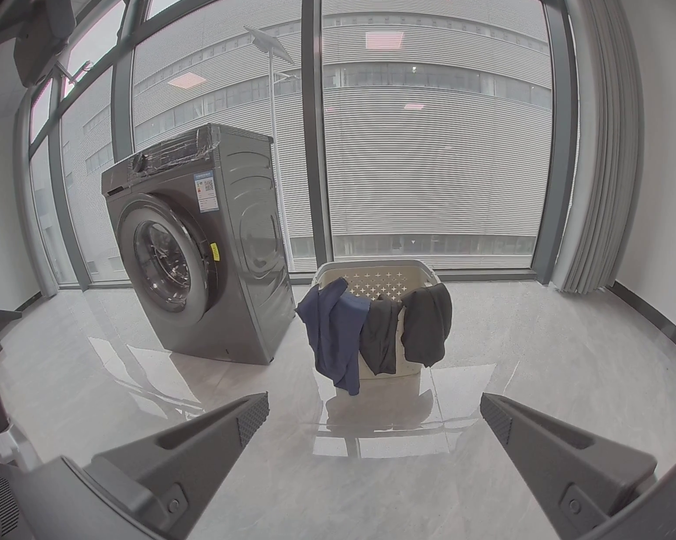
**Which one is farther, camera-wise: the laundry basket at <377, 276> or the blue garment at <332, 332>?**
laundry basket

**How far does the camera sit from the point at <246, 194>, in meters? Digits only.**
0.709

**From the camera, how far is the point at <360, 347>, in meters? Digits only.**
0.605

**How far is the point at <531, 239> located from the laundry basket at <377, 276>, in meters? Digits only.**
1.248

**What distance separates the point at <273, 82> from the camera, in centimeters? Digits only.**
105.4

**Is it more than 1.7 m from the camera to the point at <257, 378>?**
No

